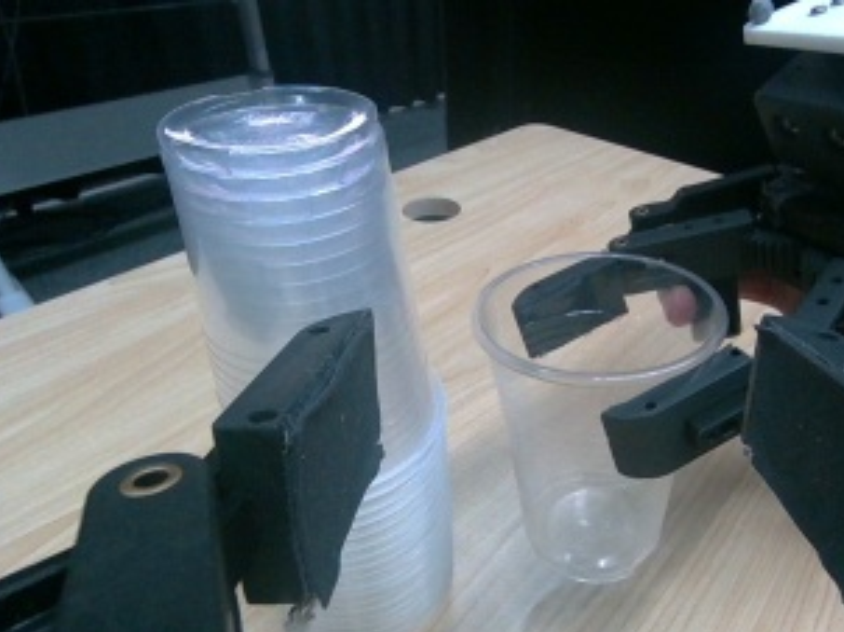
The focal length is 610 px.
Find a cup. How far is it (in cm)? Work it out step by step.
Location: (579, 339)
Endpoints: (530, 538), (620, 256)
Size in pixels = sqrt((620 - 530)^2 + (538 - 256)^2) = 296 px
Physical size: about 10.1 cm
Distance from the camera = focal length * physical size / size in pixels = 610 * 10.1 / 296 = 20.8 cm
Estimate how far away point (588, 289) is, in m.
0.204
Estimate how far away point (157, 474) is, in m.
0.069
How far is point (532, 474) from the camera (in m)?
0.186
